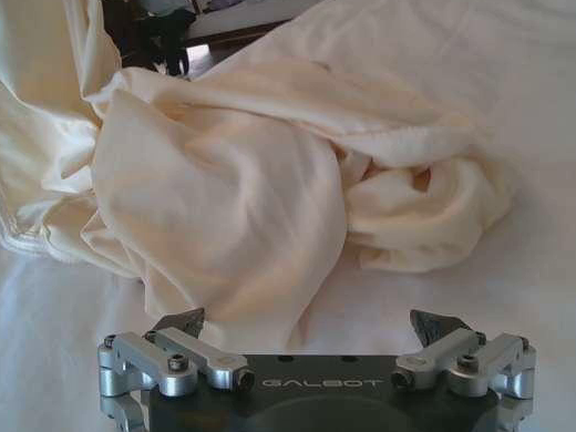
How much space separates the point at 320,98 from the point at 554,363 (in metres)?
0.187

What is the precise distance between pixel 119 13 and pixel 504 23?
3434 millimetres

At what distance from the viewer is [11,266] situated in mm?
362

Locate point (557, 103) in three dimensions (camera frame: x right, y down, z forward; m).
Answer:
(0.217, -0.090, 0.348)

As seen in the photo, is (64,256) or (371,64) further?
(371,64)

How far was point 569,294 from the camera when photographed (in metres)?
0.208

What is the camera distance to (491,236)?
25.1 cm

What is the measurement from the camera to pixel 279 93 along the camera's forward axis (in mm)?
276

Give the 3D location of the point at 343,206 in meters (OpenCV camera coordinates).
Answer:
(0.032, -0.005, 0.248)

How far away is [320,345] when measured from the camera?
0.228 metres

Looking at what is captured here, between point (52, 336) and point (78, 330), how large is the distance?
20mm

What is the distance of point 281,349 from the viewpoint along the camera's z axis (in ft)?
0.765

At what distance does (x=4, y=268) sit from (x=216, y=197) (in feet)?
0.761

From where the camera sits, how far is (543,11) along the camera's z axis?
547mm

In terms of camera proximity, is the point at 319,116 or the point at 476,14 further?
the point at 476,14

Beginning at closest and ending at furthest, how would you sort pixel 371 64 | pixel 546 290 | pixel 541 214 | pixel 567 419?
pixel 567 419
pixel 546 290
pixel 541 214
pixel 371 64

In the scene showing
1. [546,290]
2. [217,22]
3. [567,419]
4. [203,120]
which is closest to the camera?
[567,419]

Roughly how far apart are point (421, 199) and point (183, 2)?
380.1cm

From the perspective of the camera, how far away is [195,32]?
3.565 meters

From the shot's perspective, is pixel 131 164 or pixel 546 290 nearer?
pixel 546 290

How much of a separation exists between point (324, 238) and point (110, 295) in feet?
0.545

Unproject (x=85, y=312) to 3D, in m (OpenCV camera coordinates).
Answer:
(-0.140, 0.067, 0.299)

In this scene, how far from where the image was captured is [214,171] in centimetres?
25.5
